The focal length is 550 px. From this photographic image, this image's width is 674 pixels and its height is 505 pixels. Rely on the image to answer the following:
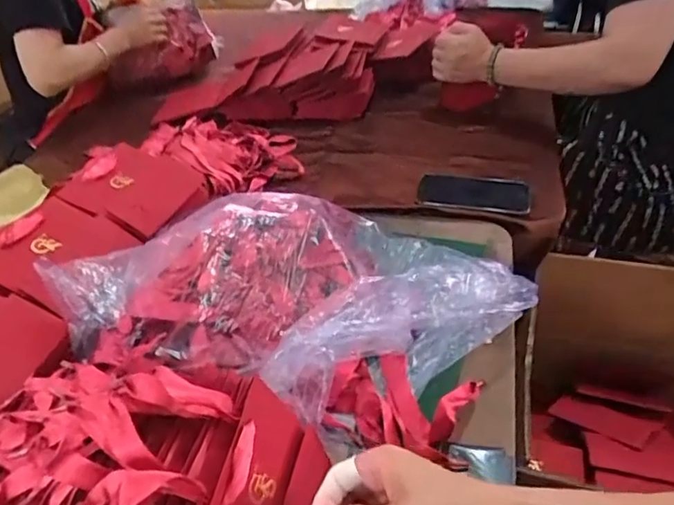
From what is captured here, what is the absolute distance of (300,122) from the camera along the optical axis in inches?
41.10

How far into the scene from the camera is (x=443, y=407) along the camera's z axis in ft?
1.676

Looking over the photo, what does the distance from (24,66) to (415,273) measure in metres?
0.902

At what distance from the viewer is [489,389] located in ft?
1.839

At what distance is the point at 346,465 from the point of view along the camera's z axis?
39.8 centimetres

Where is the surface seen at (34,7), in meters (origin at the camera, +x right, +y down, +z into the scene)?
(-0.572, -0.463, 1.040)

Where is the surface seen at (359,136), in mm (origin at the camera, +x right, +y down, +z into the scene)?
(40, -208, 985)

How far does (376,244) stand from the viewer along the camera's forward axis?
0.698 metres

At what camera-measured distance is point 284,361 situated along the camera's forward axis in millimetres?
484

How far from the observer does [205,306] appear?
1.896 feet

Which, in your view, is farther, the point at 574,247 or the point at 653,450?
the point at 574,247

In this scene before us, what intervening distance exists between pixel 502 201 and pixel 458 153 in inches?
6.70

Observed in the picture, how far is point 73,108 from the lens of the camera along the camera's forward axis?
115.3cm

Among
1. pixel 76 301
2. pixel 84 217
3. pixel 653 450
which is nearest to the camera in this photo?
pixel 76 301

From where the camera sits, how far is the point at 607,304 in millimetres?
854

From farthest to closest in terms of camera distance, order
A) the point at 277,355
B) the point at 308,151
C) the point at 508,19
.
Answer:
the point at 508,19, the point at 308,151, the point at 277,355

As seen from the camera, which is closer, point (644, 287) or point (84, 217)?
point (84, 217)

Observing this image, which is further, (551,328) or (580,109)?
(580,109)

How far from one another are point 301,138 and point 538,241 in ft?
1.528

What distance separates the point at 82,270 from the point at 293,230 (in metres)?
0.224

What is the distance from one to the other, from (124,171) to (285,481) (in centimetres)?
50.6

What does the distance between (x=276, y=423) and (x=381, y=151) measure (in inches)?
23.16

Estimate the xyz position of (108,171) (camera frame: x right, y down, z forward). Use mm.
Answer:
(-312, -110, 752)
